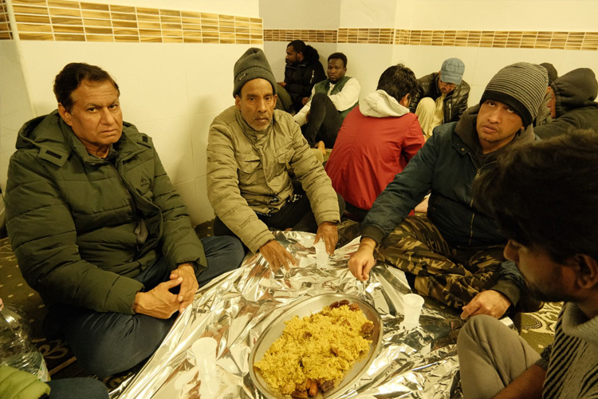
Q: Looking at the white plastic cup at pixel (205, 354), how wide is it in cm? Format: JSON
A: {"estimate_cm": 6}
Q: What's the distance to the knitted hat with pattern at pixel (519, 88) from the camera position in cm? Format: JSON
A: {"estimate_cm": 145}
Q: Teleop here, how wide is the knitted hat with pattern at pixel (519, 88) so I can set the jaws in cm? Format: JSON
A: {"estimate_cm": 20}
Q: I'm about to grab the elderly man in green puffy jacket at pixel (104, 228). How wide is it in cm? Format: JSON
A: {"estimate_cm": 52}
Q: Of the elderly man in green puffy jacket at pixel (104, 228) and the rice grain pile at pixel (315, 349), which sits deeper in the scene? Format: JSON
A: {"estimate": "elderly man in green puffy jacket"}
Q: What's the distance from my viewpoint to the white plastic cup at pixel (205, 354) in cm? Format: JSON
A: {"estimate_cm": 113}
